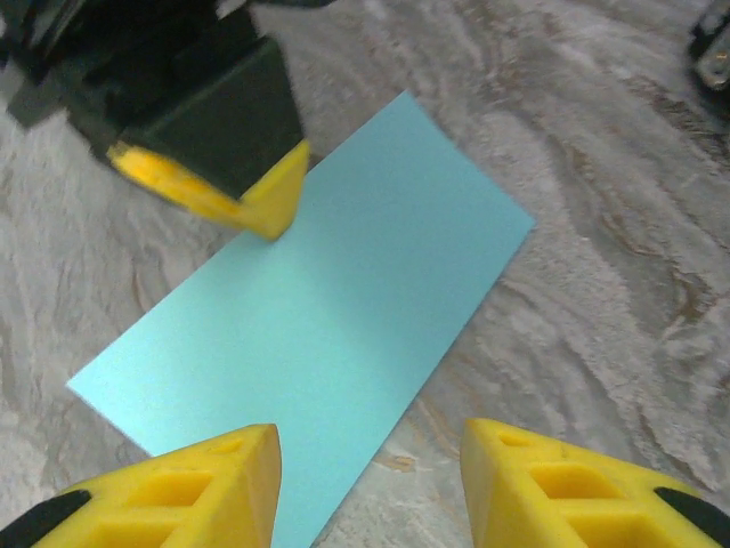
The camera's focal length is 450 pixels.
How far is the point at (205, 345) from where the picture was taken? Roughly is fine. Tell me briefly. Approximately 6 inches.
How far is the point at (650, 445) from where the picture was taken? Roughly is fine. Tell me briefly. Approximately 7 inches.
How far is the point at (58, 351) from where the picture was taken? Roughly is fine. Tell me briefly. Approximately 8 inches.
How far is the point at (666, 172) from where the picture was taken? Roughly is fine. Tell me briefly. Approximately 11 inches.
